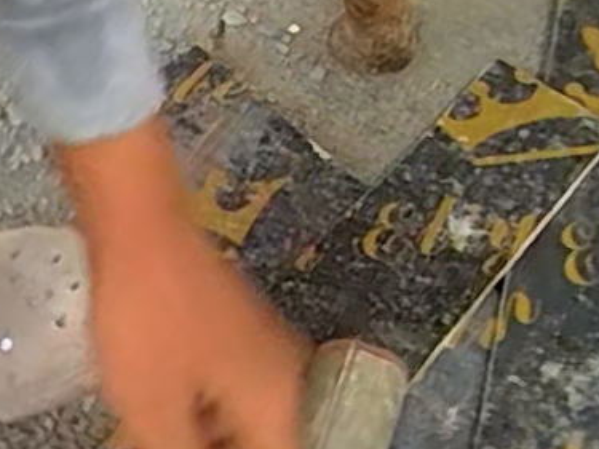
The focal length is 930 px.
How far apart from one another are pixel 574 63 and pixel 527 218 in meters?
0.14

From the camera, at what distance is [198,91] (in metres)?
0.62

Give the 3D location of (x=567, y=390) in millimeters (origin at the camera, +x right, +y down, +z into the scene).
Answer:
(143, 88, 501)

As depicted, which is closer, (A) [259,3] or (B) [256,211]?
(B) [256,211]

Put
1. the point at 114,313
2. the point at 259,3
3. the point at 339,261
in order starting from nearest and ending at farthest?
the point at 114,313 → the point at 339,261 → the point at 259,3

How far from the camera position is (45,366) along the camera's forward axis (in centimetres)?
50.3

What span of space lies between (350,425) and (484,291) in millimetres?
141

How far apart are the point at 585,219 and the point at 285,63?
240mm

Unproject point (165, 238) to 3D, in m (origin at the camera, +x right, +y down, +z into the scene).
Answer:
(-0.049, 0.005, 0.345)

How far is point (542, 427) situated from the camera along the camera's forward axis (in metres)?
0.49

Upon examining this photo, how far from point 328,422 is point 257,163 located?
8.47 inches

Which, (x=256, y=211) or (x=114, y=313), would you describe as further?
(x=256, y=211)

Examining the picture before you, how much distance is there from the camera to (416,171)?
0.57 m

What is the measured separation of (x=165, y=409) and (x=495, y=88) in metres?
0.34

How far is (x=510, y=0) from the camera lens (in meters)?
0.67

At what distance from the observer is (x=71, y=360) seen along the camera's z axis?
0.51m

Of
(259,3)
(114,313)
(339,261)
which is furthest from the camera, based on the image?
(259,3)

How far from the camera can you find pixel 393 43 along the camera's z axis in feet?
2.04

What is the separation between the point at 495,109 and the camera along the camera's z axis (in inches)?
23.12

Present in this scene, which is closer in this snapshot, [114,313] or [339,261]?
[114,313]

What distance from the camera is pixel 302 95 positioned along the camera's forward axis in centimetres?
64.5

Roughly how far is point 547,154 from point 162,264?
0.31m

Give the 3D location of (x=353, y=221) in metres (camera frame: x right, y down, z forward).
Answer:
(0.032, -0.002, 0.554)
